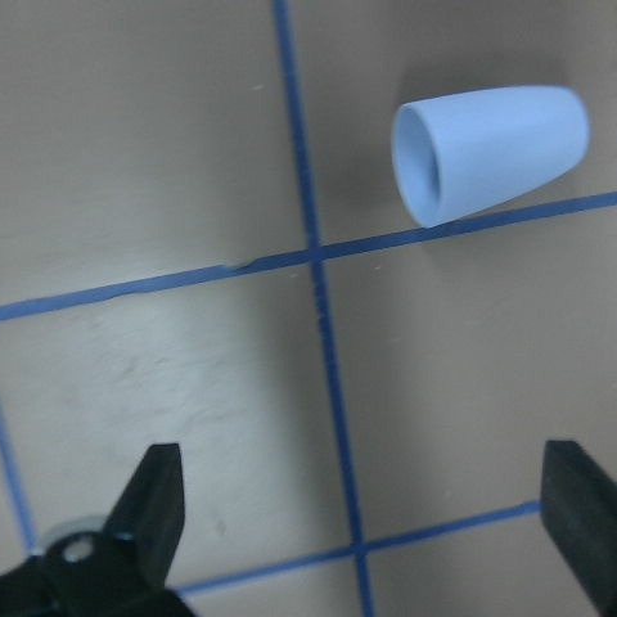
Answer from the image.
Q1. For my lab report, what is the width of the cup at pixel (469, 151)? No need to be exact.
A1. 7 cm

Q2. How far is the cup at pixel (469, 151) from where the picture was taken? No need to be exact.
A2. 35 cm

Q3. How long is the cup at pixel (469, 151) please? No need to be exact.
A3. 12 cm

